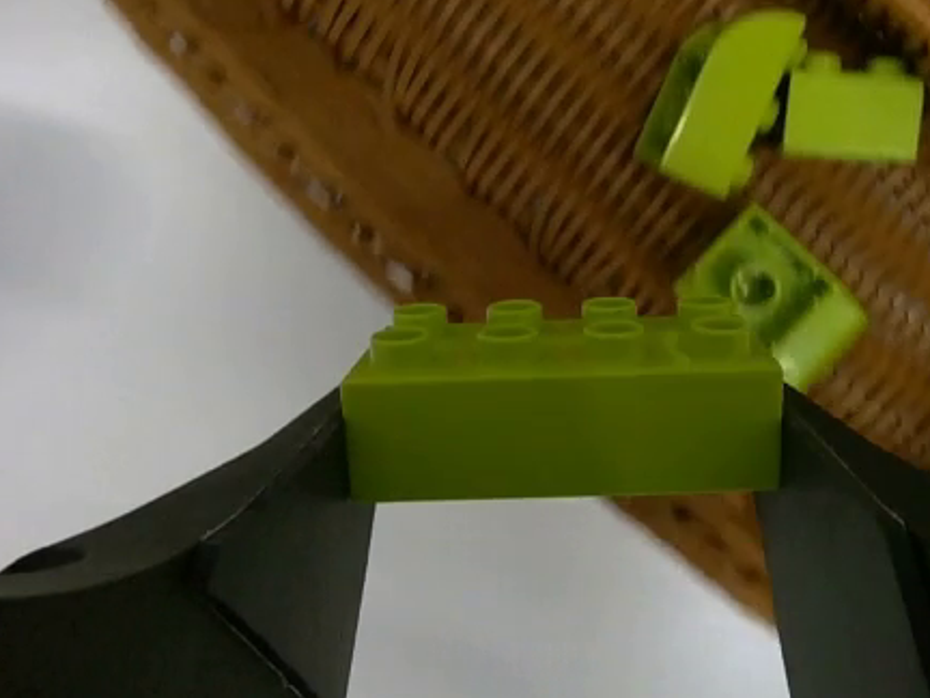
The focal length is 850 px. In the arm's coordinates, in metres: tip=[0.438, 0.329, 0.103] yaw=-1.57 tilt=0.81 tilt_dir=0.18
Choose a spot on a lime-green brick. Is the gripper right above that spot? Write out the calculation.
Lime-green brick: at (616, 401)
Where the gripper would land: (565, 396)
Gap right in the picture ≈ 0.013 m
Gap up in the picture ≈ 0.005 m
Picture right, in the arm's axes = (cos(yaw), sin(yaw)) = (cos(-1.57), sin(-1.57)) = (0.001, -1.000)
Picture up, in the arm's axes = (-sin(yaw), cos(yaw)) = (1.000, 0.001)
Move = gap right * picture right + gap up * picture up = 0.013 * (0.001, -1.000) + 0.005 * (1.000, 0.001) = (0.005, -0.013) m
Target = tip + move = (0.438, 0.329) + (0.005, -0.013) = (0.443, 0.316) m
Length of the move = sqrt(0.005^2 + (-0.013)^2) = 0.014 m
Lined up (within 0.02 m)? 0.014 < 0.02, so yes
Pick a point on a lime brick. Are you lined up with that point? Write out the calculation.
Lime brick: at (808, 317)
Where the gripper would land: (565, 396)
Gap right in the picture ≈ 0.048 m
Gap up in the picture ≈ 0.006 m
Picture right, in the arm's axes = (cos(yaw), sin(yaw)) = (cos(-1.57), sin(-1.57)) = (0.001, -1.000)
Picture up, in the arm's axes = (-sin(yaw), cos(yaw)) = (1.000, 0.001)
Move = gap right * picture right + gap up * picture up = 0.048 * (0.001, -1.000) + 0.006 * (1.000, 0.001) = (0.006, -0.048) m
Target = tip + move = (0.438, 0.329) + (0.006, -0.048) = (0.444, 0.281) m
Length of the move = sqrt(0.006^2 + (-0.048)^2) = 0.048 m
Lined up (within 0.02 m)? 0.048 >= 0.02, so no
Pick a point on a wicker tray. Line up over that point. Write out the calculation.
Wicker tray: at (440, 102)
Where the gripper would land: (565, 396)
Gap right in the picture ≈ -0.058 m
Gap up in the picture ≈ 0.067 m
Picture right, in the arm's axes = (cos(yaw), sin(yaw)) = (cos(-1.57), sin(-1.57)) = (0.001, -1.000)
Picture up, in the arm's axes = (-sin(yaw), cos(yaw)) = (1.000, 0.001)
Move = gap right * picture right + gap up * picture up = -0.058 * (0.001, -1.000) + 0.067 * (1.000, 0.001) = (0.067, 0.058) m
Target = tip + move = (0.438, 0.329) + (0.067, 0.058) = (0.505, 0.387) m
Length of the move = sqrt(0.067^2 + 0.058^2) = 0.089 m
Lined up before the move (within 0.02 m)? 0.089 >= 0.02, so no
